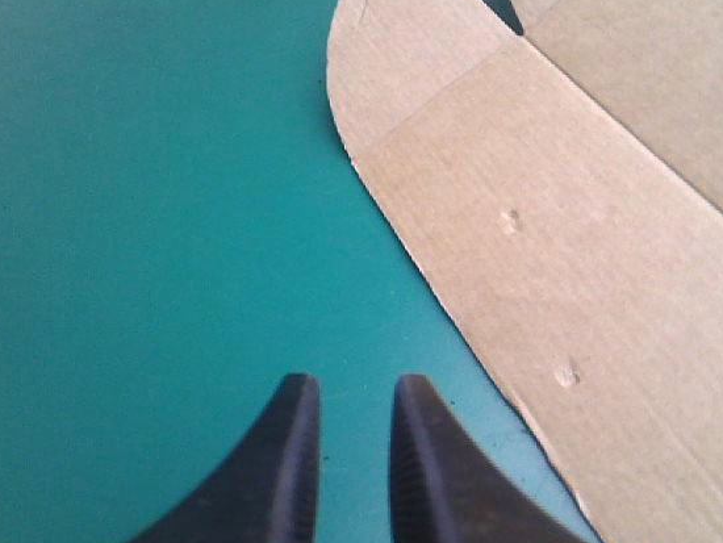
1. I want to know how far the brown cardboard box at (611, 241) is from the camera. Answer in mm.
~262 millimeters
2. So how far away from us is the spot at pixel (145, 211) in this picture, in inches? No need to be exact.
~13 inches
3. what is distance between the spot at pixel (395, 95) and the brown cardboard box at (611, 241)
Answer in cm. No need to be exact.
~13 centimeters
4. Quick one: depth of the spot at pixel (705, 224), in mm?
~256 millimeters
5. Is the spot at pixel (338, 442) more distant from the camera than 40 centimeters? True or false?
false
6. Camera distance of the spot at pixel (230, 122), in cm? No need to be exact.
~35 centimeters
